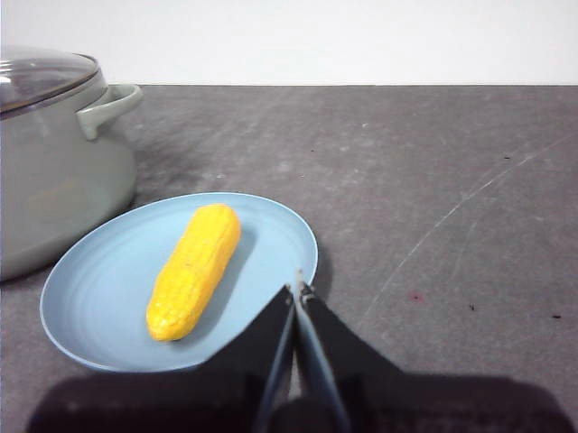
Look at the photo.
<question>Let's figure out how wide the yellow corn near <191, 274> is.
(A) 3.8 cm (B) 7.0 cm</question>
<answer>(A) 3.8 cm</answer>
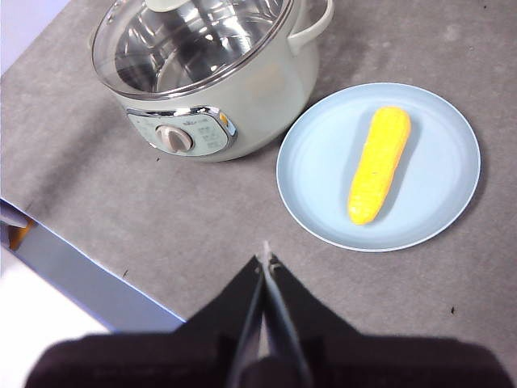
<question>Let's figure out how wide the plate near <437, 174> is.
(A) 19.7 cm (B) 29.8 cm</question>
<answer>(A) 19.7 cm</answer>
